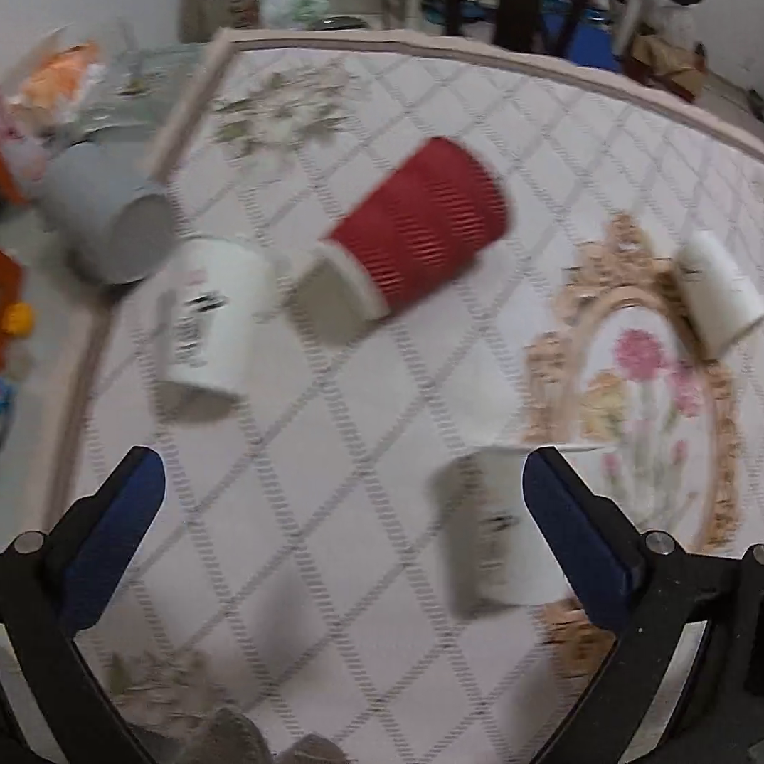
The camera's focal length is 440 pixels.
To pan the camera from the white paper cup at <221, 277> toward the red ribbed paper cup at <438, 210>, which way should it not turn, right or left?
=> left
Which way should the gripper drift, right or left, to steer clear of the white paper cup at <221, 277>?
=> right
